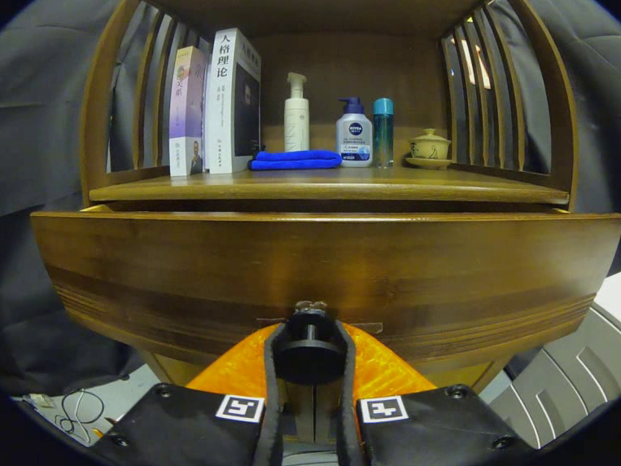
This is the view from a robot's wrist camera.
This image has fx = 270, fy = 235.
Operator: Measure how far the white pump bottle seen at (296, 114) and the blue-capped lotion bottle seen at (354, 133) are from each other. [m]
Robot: 0.105 m.
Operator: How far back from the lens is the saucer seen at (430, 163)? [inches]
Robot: 16.6 in.
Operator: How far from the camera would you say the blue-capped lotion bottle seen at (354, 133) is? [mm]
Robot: 407 mm.
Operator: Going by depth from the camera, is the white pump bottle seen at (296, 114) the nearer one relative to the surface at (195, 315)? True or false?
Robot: False.
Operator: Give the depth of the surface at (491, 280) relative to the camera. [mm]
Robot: 133 mm.
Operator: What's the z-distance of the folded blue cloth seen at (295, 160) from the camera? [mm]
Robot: 381 mm.
